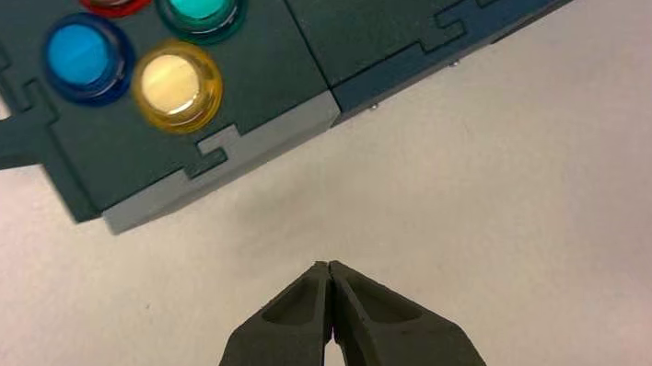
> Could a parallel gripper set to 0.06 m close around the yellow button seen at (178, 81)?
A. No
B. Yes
B. Yes
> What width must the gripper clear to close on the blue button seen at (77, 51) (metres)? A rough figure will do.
0.02 m
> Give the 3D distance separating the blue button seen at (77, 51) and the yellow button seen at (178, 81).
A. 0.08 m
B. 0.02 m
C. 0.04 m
C. 0.04 m
